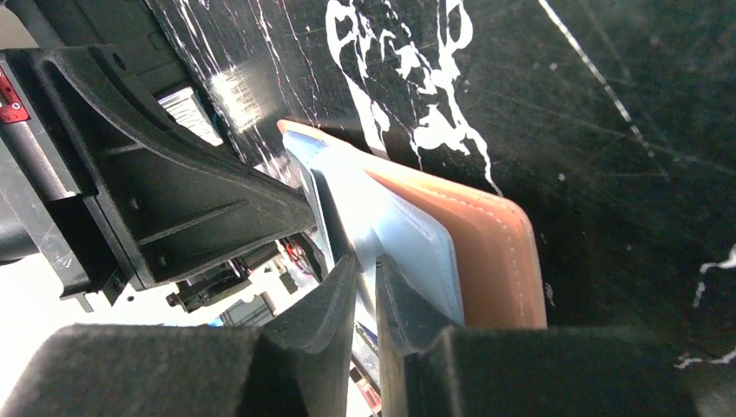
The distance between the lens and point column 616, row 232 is 60 mm.
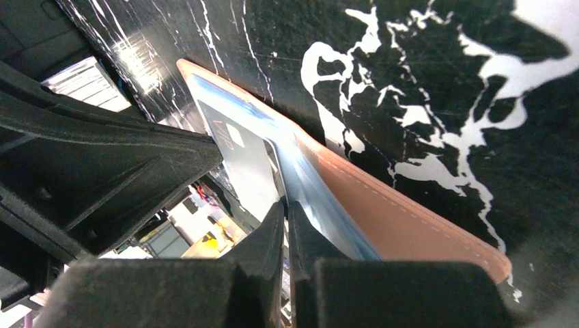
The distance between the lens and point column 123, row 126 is 138 mm.
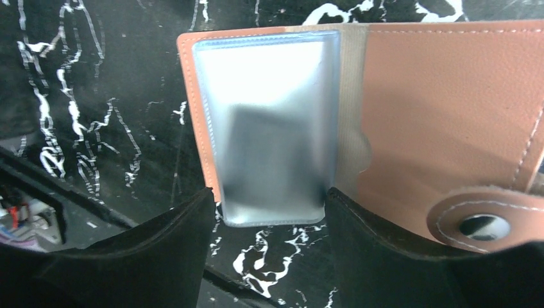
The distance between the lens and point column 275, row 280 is 218 mm.
